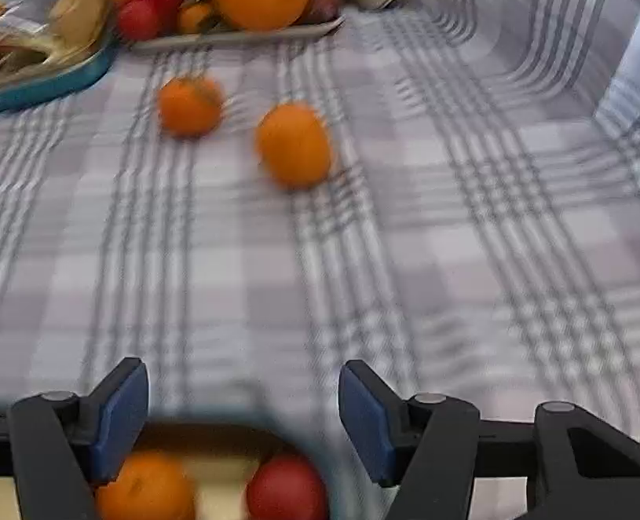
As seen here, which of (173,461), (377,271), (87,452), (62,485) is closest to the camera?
(62,485)

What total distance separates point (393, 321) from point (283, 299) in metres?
0.051

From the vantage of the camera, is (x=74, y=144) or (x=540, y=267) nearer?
(x=540, y=267)

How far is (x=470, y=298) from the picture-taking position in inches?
10.17

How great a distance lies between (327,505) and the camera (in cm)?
19.8

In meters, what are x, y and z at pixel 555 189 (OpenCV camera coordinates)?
(0.130, -0.037, 0.302)

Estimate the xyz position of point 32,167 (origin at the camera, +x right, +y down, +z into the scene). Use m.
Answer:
(-0.187, -0.060, 0.347)

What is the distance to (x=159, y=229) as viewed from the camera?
0.986 feet

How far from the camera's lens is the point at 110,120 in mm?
380

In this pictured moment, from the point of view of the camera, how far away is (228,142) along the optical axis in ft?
1.156

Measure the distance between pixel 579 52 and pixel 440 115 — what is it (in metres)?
0.100

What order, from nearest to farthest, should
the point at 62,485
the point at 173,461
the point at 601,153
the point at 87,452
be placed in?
1. the point at 62,485
2. the point at 87,452
3. the point at 173,461
4. the point at 601,153

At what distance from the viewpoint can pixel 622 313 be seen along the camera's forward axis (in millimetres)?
246

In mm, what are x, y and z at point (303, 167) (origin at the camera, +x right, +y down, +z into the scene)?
(-8, -48, 301)

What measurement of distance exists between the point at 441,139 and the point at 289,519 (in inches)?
9.24

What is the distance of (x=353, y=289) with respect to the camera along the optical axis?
10.29 inches

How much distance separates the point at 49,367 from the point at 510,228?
0.231m

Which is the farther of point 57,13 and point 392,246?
point 57,13

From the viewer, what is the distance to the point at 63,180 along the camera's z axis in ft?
1.104

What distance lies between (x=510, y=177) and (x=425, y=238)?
0.228 ft

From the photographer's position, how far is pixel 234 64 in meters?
0.421

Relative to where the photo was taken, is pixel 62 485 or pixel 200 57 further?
pixel 200 57

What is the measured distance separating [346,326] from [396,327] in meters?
0.021
